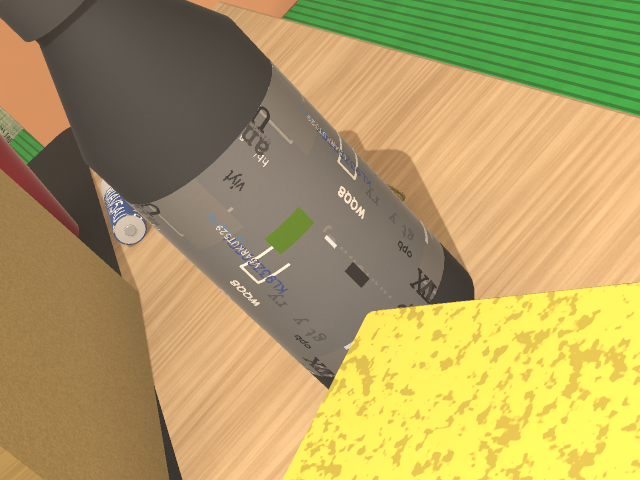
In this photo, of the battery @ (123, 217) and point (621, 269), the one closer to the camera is point (621, 269).
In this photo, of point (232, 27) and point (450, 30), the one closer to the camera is point (232, 27).
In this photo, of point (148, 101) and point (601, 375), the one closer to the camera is point (601, 375).
